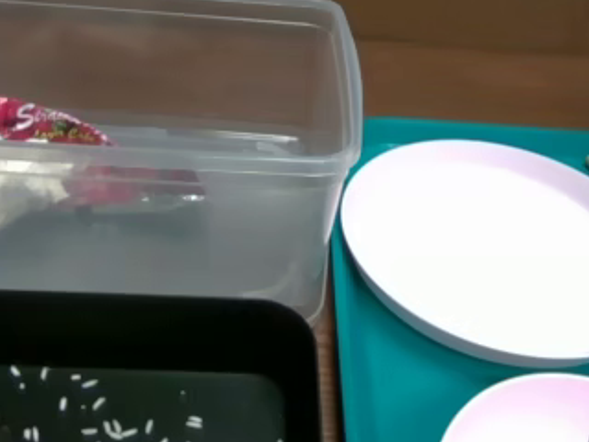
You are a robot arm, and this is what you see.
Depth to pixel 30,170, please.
23.4 cm

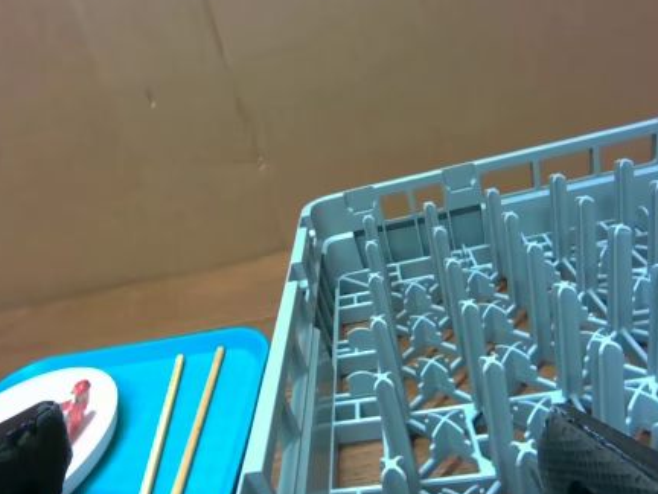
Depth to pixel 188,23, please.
52.4 cm

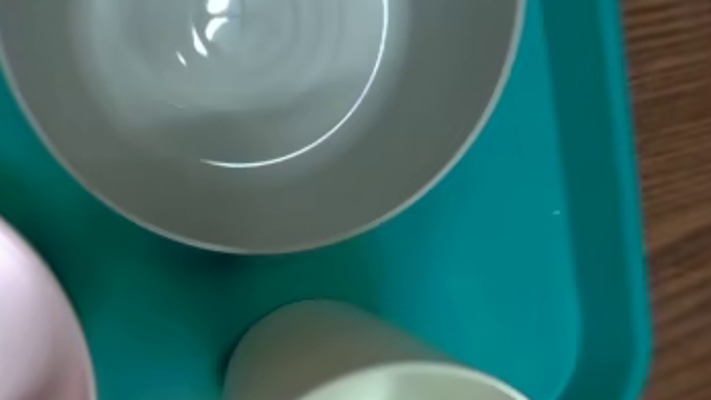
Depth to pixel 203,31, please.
18.7 cm

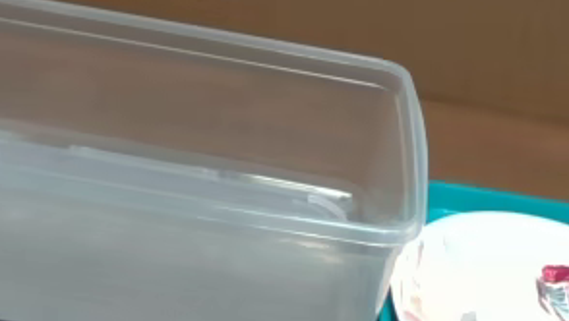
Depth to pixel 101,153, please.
44.0 cm

